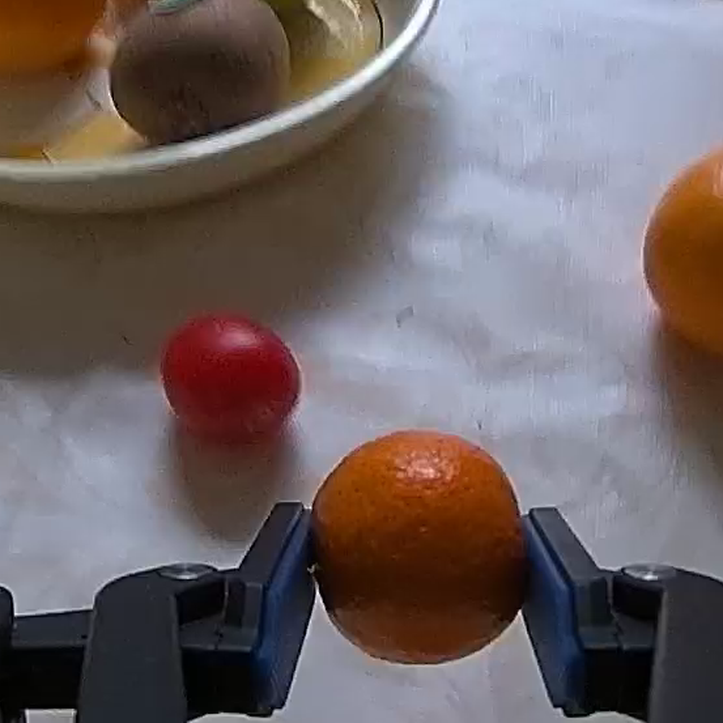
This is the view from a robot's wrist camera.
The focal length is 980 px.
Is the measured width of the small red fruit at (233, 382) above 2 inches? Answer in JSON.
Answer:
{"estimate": false}
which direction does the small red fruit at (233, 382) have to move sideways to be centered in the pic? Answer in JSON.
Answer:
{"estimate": "right"}
